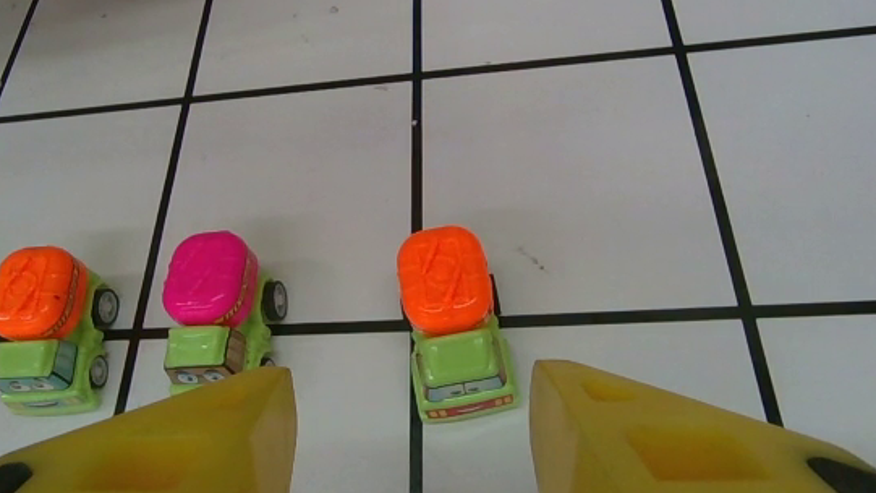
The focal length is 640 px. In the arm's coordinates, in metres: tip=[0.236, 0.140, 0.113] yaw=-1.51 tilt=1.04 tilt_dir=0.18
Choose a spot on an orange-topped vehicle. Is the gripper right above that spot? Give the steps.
Orange-topped vehicle: at (49, 305)
Going straight down, the gripper lands at: (484, 479)
Offset right in the image ≈ -0.127 m
Offset up in the image ≈ 0.048 m
Image right, in the arm's axes = (cos(yaw), sin(yaw)) = (cos(-1.51), sin(-1.51)) = (0.061, -0.998)
Image up, in the arm's axes = (-sin(yaw), cos(yaw)) = (0.998, 0.061)
Move = offset right × image right + offset up × image up = -0.127 × (0.061, -0.998) + 0.048 × (0.998, 0.061) = (0.040, 0.130) m
New position = tip + move = (0.236, 0.140) + (0.040, 0.130) = (0.276, 0.270) m
Distance to move = √(0.040² + 0.130²) = 0.136 m
Lined up (within 0.02 m)? 0.136 ≥ 0.02, so no
